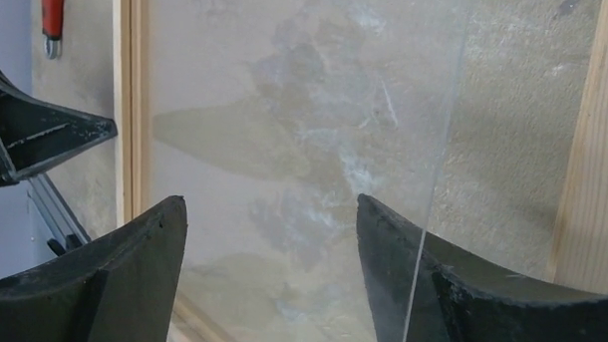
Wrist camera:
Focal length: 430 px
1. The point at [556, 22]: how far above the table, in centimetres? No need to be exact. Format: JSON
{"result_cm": 0}
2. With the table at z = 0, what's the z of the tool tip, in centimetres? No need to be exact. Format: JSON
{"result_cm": 6}
